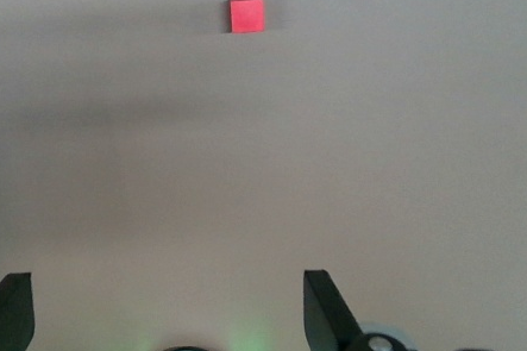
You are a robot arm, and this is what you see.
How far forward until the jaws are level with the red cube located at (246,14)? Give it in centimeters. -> about 35.5 centimeters
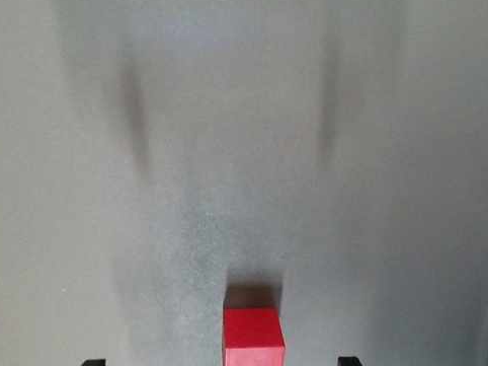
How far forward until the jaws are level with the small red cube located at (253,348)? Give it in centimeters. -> about 5.7 centimeters
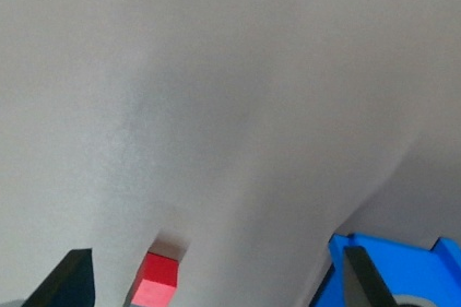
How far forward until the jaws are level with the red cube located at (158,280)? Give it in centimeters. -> about 23.0 centimeters
